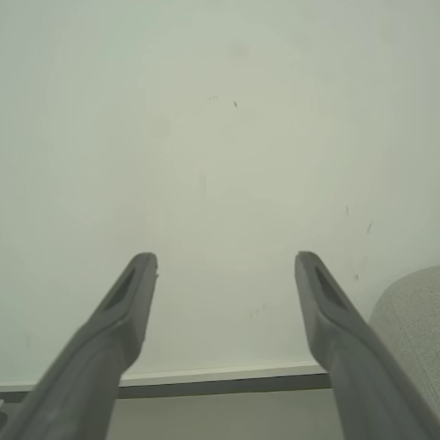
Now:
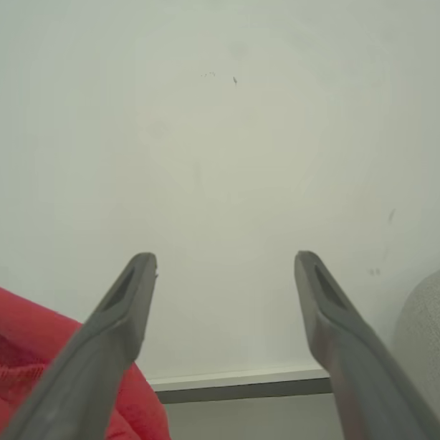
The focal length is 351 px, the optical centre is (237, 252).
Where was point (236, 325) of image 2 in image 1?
[228, 323]
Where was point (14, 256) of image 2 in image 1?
[25, 254]
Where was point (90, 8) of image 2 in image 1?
[109, 37]
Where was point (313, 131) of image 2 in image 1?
[302, 151]
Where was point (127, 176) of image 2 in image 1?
[134, 185]
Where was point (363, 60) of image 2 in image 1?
[346, 92]
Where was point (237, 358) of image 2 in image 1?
[229, 354]
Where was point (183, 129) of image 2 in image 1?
[187, 145]
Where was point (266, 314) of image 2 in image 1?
[256, 314]
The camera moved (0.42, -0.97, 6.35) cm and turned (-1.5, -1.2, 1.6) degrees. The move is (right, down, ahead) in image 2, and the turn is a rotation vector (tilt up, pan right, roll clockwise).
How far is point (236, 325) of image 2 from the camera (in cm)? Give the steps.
Same point in image 1: (228, 323)
Lens distortion: small
With the camera's turn undone = (228, 323) rotated by (1.5, 1.2, -1.6) degrees = (237, 314)
Shift in y = 314 - 325 = -11 px
Pixels from centre = 314 - 252 = 62 px
Depth = (focal length * move down - pixels from centre * move ahead) / shift = (351 * (-0.97) - 62 * 6.35) / (-11) = (-340.47 - 393.7) / (-11) = -734.17 / (-11) = 66.7 cm
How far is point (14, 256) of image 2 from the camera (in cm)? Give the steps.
Same point in image 1: (25, 254)
Lens distortion: small
With the camera's turn undone = (25, 254) rotated by (1.5, 1.2, -1.6) degrees = (35, 251)
Shift in x = 35 - 14 = 21 px
Pixels from centre = 35 - 237 = -202 px
Depth = (focal length * move right - pixels from centre * move ahead) / shift = (351 * 0.42 - (-202) * 6.35) / 21 = (147.42 - (-1282.7)) / 21 = 1430.12 / 21 = 68.1 cm
